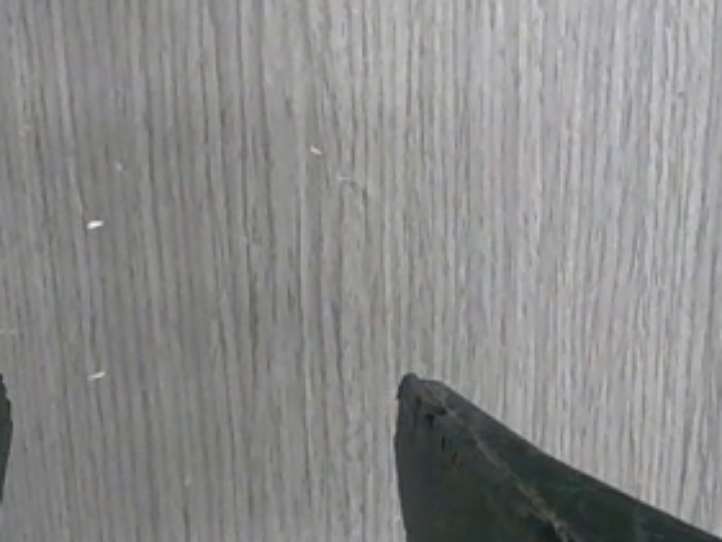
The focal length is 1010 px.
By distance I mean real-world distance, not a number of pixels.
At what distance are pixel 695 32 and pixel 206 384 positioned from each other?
5.01 inches

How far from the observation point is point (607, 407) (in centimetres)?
23.9

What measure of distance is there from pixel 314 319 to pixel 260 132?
43 mm

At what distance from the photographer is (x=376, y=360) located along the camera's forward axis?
9.00 inches

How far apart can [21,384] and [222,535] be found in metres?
0.059

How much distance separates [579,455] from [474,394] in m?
0.030

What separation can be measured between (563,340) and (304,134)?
0.074 meters

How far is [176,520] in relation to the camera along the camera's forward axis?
0.765ft

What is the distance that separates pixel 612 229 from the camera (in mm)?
228

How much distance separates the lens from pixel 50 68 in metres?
0.203

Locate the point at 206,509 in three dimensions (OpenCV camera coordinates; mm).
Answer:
(-36, 56, 233)

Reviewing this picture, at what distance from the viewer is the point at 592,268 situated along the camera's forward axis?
22.9cm

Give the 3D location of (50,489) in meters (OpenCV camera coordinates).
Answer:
(-0.072, 0.051, 0.227)

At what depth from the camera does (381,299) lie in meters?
0.225

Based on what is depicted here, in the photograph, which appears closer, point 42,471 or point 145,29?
point 145,29

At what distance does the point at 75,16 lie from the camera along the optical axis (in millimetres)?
201

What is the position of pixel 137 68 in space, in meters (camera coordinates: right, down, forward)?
(-0.046, -0.042, 0.205)

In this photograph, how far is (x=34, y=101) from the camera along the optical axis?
20.4 cm

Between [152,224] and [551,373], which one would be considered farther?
[551,373]

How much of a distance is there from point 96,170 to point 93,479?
2.84 inches

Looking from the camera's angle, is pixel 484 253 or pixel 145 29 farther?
pixel 484 253
